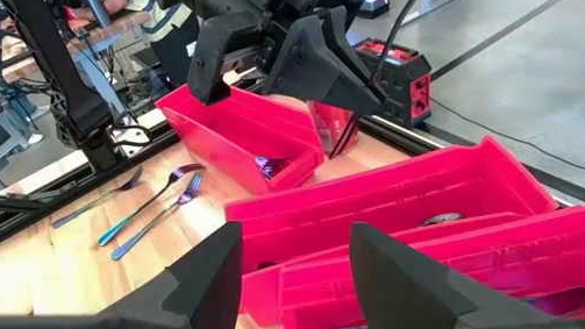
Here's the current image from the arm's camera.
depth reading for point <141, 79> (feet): 8.6
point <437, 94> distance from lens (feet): 7.8
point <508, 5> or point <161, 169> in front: point <161, 169>
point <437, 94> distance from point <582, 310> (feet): 7.2
